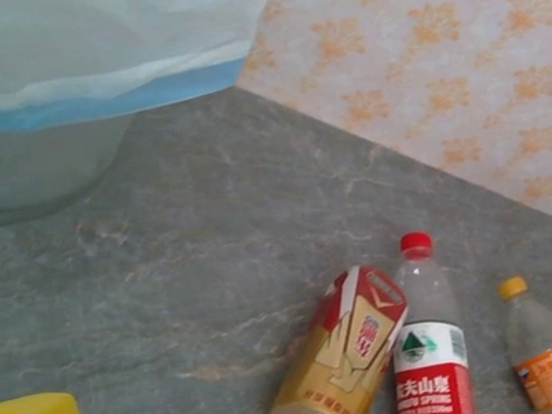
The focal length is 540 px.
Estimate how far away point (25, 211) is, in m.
0.378
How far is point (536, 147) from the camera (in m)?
0.677
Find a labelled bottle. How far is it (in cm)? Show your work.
Position in the image: (332, 383)
Edge pixels: (291, 366), (372, 401)
Size in pixels = √((372 − 291)² + (401 − 366)²) = 88 px
True size ≈ 6.4 cm
Distance from the camera = focal length × true size / size in pixels = 540 × 6.4 / 88 = 39.3 cm
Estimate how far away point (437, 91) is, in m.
0.602
